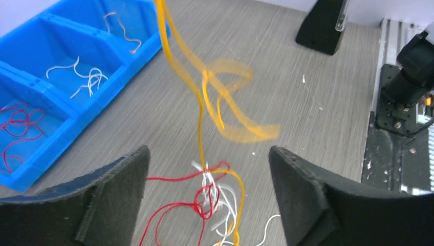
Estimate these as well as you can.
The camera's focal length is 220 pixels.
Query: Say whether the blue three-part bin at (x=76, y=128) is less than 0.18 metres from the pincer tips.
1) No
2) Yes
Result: 1
